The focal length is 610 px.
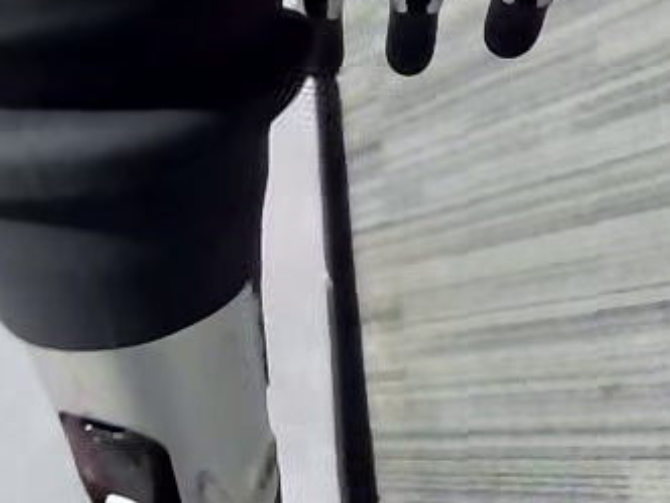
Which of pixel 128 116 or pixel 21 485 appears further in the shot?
pixel 21 485

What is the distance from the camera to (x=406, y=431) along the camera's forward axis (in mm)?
785

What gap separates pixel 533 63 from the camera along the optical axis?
0.719m

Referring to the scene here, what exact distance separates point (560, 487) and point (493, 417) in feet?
0.306

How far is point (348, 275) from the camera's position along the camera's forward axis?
0.860m

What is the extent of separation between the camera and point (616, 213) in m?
0.636

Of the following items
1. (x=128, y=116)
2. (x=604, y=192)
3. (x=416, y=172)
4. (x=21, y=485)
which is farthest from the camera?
(x=416, y=172)

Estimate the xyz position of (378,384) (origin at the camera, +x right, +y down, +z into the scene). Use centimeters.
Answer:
(5.7, 17.1, 82.3)

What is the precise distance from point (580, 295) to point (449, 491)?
10.74 inches

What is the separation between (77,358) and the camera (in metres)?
0.062

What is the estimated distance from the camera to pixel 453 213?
2.537 feet

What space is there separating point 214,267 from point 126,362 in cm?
1.3

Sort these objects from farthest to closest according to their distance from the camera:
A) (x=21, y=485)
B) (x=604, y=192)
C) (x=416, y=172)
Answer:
(x=416, y=172)
(x=604, y=192)
(x=21, y=485)

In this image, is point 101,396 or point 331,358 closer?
point 101,396

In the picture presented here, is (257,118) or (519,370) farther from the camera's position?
(519,370)

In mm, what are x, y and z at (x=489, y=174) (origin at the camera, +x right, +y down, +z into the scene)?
(189, -95, 744)

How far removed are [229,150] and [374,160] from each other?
829mm

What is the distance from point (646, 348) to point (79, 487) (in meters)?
0.525

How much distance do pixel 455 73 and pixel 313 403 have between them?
45.6 cm

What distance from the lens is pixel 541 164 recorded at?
2.287 ft

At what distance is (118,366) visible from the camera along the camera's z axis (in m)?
0.062

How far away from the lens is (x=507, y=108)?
736 millimetres

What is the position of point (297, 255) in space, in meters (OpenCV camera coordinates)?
(-0.048, 0.003, 0.791)
